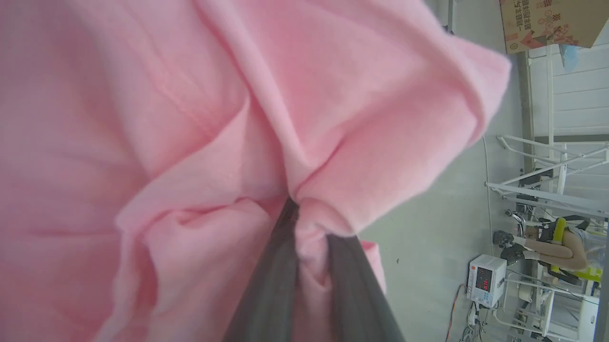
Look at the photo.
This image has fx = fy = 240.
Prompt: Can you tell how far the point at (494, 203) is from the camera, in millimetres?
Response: The depth is 1410 millimetres.

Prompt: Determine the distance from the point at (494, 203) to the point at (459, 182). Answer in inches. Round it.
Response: Estimated: 15 inches.

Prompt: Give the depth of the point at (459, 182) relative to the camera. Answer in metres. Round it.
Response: 1.27 metres from the camera.

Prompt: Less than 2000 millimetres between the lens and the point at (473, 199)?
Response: yes

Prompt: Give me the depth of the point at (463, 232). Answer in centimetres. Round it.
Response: Looks like 127 centimetres.

